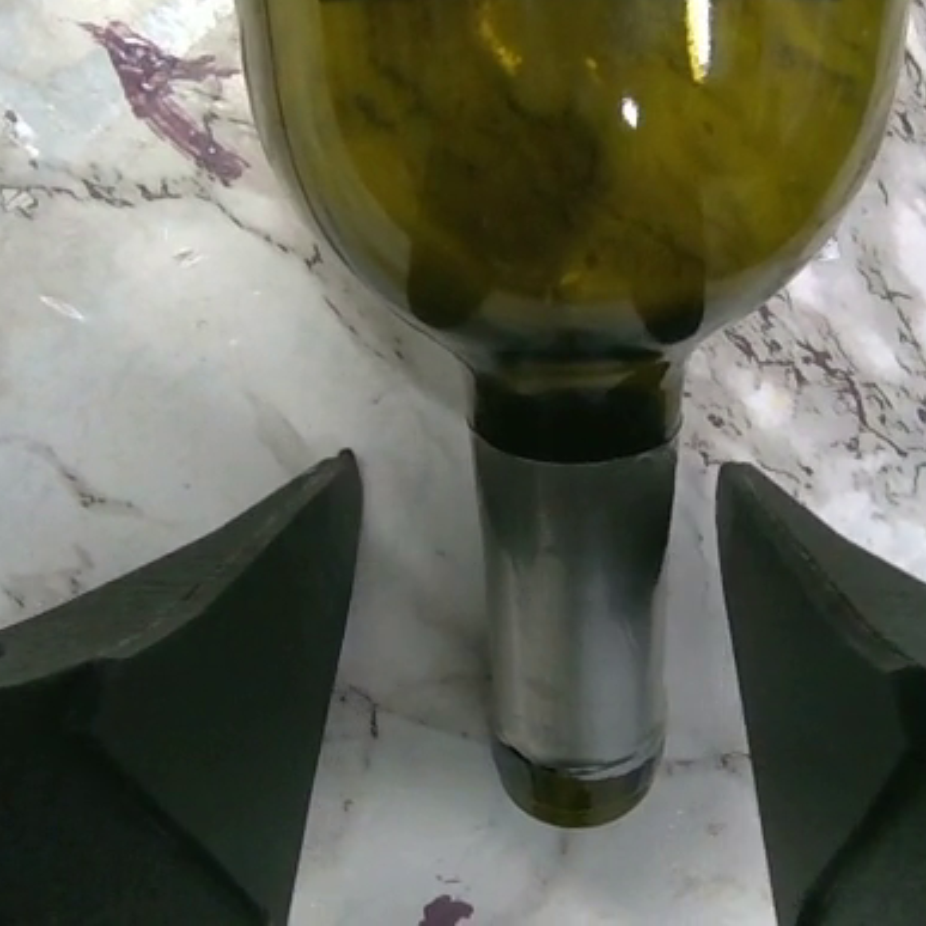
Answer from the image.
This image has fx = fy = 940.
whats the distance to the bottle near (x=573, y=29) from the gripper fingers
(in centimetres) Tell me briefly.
Measured at the fingertips, my distance to the bottle near (x=573, y=29) is 8.6 cm.
